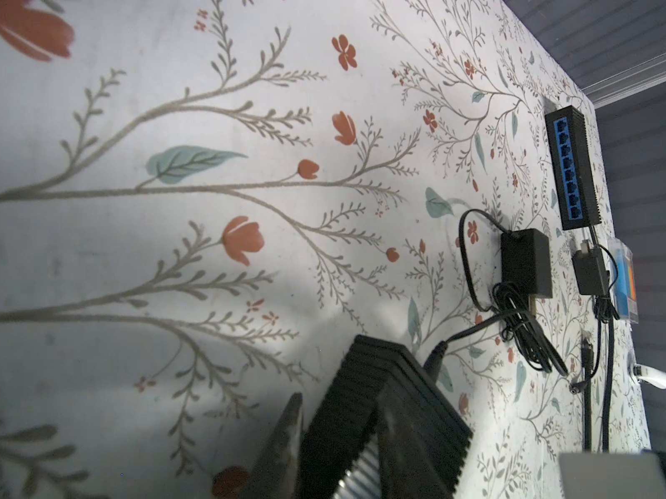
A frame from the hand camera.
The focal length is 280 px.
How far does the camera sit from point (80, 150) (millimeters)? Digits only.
79
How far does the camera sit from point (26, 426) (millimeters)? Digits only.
68
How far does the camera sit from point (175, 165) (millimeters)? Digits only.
92
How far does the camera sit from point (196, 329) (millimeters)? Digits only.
91
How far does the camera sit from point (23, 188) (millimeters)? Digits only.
72
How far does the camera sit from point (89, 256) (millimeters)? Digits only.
78
